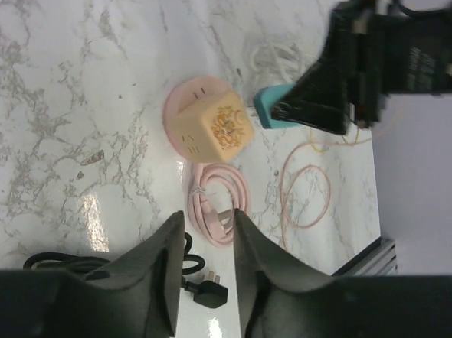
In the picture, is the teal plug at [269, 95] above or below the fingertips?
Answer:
above
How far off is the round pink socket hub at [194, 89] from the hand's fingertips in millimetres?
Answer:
227 millimetres
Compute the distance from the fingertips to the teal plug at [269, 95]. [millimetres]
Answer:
196 millimetres
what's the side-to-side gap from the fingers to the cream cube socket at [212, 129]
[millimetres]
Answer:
3 millimetres right
